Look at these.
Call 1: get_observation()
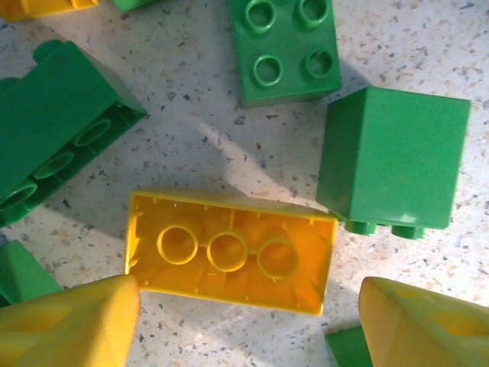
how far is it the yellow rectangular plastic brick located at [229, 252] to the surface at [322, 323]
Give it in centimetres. 5.8 centimeters
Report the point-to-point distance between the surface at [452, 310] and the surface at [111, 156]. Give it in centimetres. 11.3 centimeters
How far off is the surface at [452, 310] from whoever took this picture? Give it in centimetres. 6.9 centimeters
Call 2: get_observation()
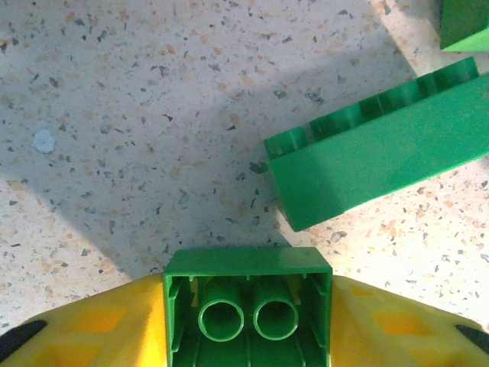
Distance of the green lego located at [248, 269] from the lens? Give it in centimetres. 8.5 centimeters
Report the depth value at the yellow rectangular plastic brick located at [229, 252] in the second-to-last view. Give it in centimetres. 9.6 centimeters
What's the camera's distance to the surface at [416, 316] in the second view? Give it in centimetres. 6.7 centimeters
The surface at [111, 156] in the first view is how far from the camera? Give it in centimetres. 11.0 centimeters
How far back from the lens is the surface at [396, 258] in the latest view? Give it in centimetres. 10.9 centimeters
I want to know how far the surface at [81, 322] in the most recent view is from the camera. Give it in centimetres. 6.8 centimeters
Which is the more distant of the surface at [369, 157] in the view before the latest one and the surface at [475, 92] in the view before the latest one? The surface at [475, 92] in the view before the latest one
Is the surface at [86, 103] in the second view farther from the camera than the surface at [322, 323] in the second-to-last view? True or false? False
